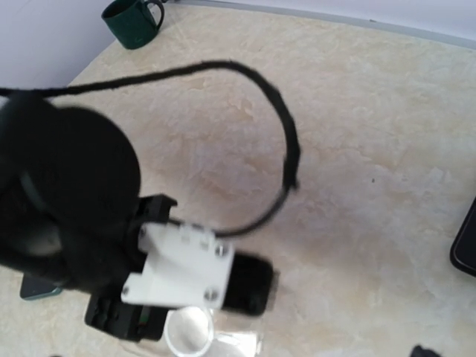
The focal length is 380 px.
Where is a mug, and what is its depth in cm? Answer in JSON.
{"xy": [132, 18], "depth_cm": 67.4}
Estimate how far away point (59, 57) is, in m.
0.763
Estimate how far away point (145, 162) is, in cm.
51.9
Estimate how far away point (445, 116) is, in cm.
38.8
